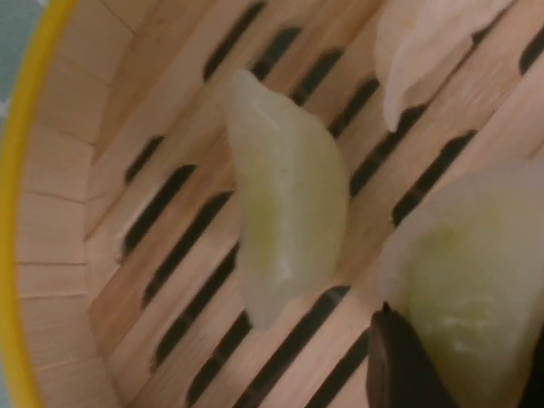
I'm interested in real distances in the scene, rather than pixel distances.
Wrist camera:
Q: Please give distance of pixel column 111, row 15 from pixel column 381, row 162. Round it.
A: 0.09m.
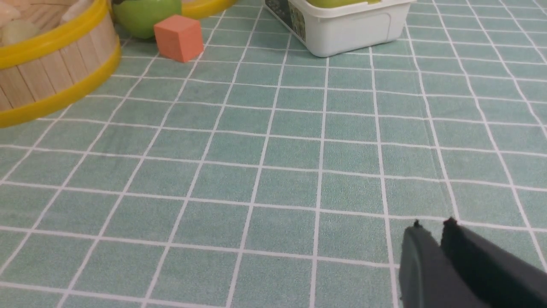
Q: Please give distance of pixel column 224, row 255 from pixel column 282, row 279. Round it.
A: 0.04m.
